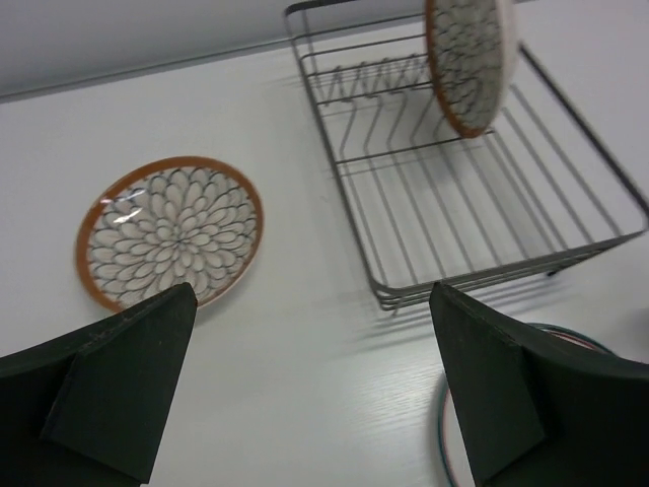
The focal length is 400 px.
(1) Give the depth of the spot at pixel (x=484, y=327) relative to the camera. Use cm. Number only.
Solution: 9.9
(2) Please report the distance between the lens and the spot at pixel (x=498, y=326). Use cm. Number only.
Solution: 9.8
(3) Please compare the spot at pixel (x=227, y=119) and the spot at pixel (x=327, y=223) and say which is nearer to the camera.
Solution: spot at pixel (x=327, y=223)
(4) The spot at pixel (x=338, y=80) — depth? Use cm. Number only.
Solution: 59.1
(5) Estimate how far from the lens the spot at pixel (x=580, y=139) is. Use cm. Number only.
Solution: 52.1
